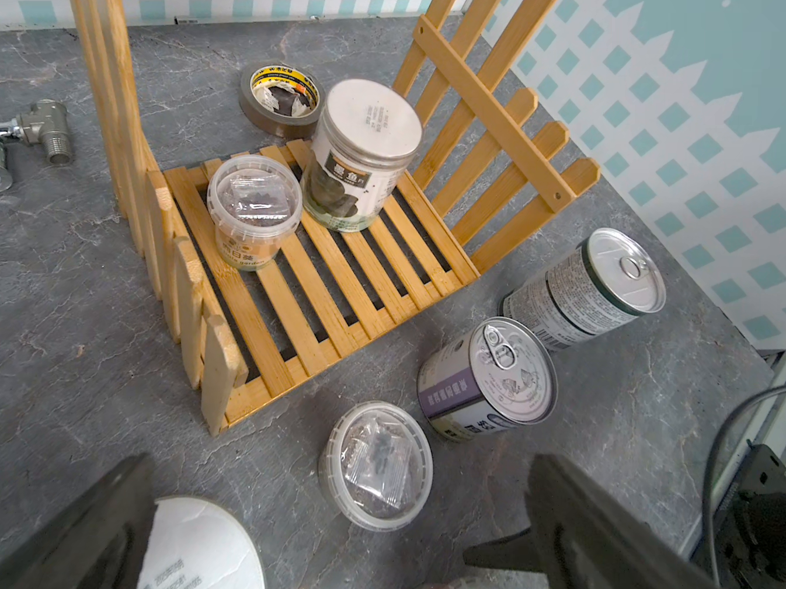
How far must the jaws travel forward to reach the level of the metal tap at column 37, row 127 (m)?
About 0.277 m.
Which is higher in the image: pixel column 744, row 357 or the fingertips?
Pixel column 744, row 357.
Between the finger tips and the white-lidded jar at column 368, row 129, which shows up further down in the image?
The finger tips.
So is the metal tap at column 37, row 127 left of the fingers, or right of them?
Left.
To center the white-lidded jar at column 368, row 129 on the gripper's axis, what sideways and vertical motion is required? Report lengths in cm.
2.5 cm to the right, 3.5 cm up.
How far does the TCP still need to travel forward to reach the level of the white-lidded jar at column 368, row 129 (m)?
About 0.250 m.
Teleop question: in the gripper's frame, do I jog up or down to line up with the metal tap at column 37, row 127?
Up.
